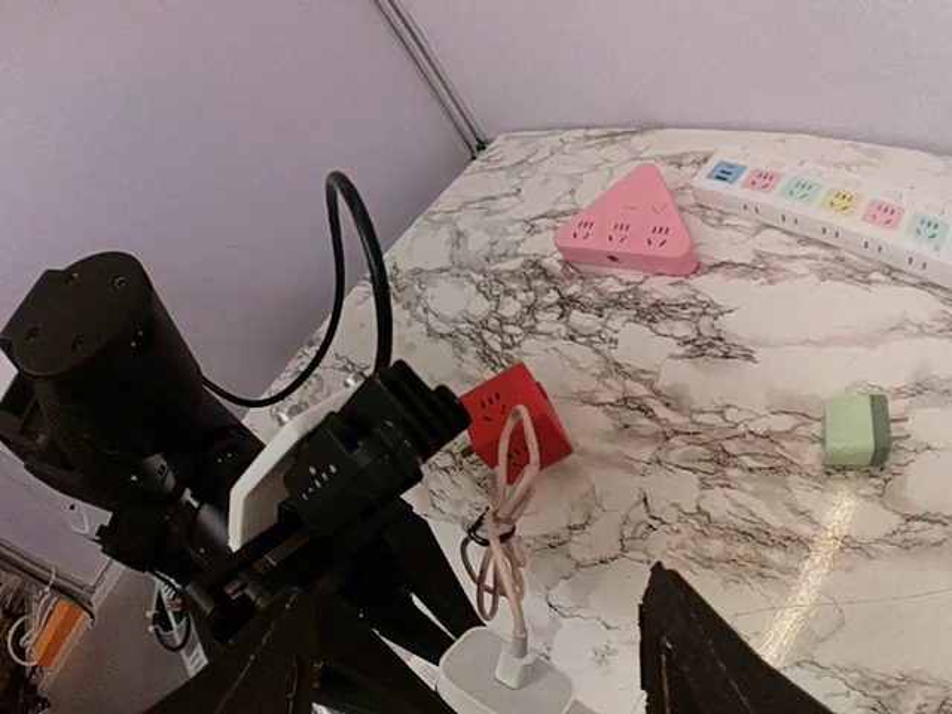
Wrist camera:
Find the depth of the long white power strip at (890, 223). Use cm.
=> around 30.9cm
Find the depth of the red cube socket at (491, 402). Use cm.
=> around 37.8cm
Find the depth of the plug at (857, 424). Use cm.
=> around 25.2cm
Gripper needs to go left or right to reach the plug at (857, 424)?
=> right
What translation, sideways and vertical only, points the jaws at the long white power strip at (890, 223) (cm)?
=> right: 34.7cm and up: 4.7cm
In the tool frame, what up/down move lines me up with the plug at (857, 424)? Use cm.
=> down: 6.2cm
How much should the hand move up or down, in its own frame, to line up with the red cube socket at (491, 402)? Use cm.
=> down: 11.0cm
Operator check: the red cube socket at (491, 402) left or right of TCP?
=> right
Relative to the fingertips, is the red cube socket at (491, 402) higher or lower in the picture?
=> higher
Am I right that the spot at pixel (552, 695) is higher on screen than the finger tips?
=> no
